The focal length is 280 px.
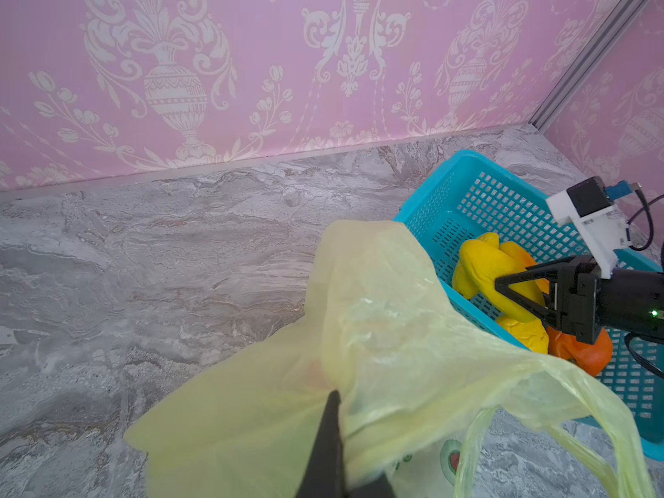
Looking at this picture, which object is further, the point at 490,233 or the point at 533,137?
the point at 533,137

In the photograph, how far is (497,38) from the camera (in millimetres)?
523

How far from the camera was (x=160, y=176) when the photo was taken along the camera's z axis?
19.35 inches

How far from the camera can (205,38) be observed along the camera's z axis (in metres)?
0.385

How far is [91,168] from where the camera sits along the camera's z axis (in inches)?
18.82

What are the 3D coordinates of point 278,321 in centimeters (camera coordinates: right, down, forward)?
(-7.1, 9.1, 38.5)

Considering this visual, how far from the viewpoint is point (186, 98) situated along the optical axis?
0.437 metres

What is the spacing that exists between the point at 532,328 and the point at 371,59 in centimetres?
46.4

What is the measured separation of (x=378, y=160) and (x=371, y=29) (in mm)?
211

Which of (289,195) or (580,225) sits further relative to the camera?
(289,195)

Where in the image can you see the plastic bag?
(381,323)

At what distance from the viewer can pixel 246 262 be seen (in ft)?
1.400

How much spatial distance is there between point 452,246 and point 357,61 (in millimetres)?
341

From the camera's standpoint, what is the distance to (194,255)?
1.384 feet

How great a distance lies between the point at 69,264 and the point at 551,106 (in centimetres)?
106.0

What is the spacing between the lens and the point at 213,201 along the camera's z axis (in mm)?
476

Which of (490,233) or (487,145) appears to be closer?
(490,233)

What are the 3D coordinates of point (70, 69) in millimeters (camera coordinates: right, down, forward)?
(-331, -214, 369)
